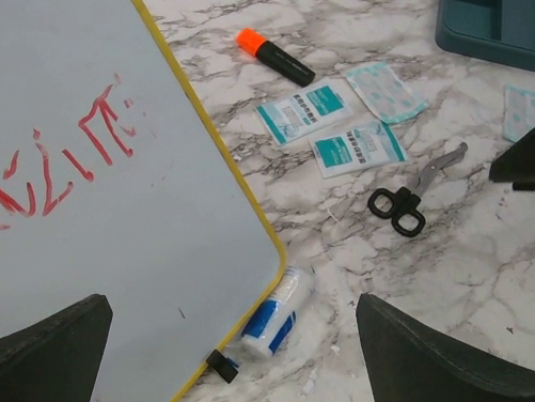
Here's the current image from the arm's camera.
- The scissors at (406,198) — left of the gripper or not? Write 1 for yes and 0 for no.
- 0
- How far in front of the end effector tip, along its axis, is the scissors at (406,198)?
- The scissors at (406,198): 24.2 centimeters.
